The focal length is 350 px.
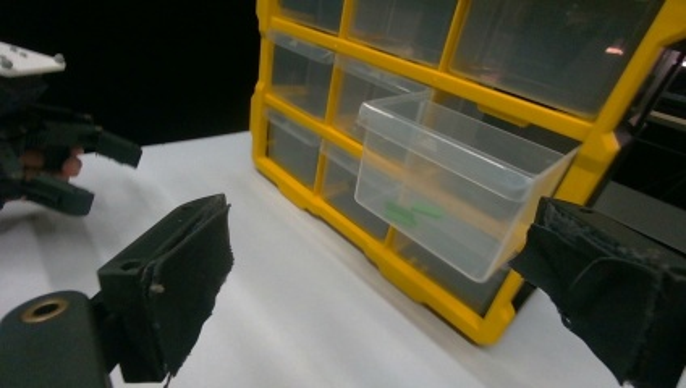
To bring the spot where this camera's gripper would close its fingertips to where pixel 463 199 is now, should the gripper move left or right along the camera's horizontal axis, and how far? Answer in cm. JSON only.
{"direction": "right", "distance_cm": 6.5}

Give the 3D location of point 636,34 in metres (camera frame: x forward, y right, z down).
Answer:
(0.201, 0.170, -0.092)

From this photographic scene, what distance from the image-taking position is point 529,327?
1.153ft

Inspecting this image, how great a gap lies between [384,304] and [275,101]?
0.933 ft

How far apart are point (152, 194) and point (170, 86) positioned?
36.1cm

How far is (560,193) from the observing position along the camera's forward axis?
23.8 centimetres

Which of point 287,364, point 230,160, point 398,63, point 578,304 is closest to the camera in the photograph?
point 578,304

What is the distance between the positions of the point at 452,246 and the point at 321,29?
0.279 metres

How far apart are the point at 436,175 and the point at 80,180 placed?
43.9 centimetres

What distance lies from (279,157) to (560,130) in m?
0.352

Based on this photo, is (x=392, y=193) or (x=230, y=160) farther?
(x=230, y=160)

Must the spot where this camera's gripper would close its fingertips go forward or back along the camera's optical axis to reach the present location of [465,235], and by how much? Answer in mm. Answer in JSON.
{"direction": "forward", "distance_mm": 107}

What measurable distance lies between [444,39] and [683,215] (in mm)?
1770

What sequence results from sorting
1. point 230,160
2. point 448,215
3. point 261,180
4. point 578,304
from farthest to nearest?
1. point 230,160
2. point 261,180
3. point 448,215
4. point 578,304

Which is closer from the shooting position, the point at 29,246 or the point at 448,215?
the point at 448,215

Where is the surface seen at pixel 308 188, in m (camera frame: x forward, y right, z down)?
(0.461, -0.043, -0.008)

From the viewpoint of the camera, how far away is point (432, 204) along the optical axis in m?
0.230

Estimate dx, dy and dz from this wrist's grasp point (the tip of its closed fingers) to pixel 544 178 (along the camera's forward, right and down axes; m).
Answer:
(0.076, 0.101, -0.017)

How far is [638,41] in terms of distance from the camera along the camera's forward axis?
20.1 cm

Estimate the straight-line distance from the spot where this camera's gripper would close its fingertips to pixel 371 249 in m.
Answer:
0.277

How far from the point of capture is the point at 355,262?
39.1 cm

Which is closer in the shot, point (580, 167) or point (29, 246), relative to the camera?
point (580, 167)

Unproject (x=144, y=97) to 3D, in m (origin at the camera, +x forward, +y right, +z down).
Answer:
(0.678, -0.382, -0.188)

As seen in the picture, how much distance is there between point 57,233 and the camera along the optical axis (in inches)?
13.93

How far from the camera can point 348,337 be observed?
0.309m

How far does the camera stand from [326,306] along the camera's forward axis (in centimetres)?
33.3

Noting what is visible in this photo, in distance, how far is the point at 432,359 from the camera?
0.993ft
